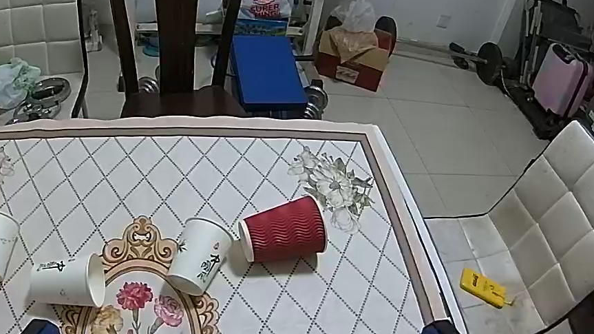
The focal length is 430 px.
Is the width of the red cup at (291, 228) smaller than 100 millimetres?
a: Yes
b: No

a

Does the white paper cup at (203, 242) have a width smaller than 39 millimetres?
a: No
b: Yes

a

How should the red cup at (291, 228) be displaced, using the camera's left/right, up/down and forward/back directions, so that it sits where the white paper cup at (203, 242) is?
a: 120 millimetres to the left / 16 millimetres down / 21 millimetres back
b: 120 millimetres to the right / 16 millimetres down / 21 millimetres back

a

